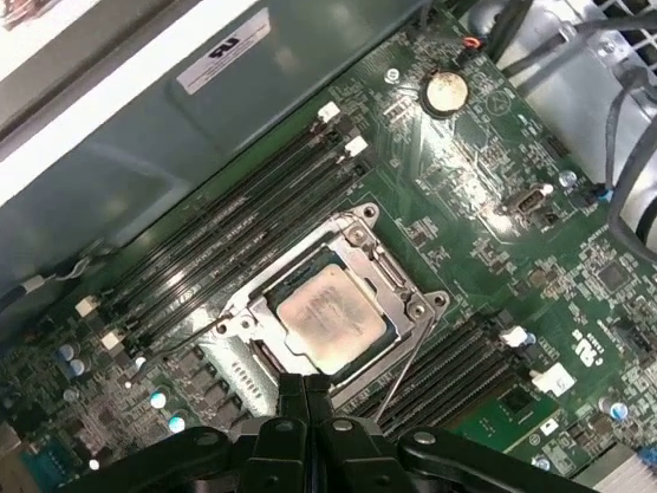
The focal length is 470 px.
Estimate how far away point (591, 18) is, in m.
0.245
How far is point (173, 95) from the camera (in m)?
0.129
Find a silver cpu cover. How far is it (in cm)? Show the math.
Pixel: (358, 304)
Edges: (283, 253), (379, 374)
Size in the image = √((379 − 283)² + (374 − 253)²) = 154 px
Real size ≈ 7.5 cm
Depth = focal length × real size / size in the image = 470 × 7.5 / 154 = 22.9 cm
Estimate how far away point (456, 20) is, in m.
0.235
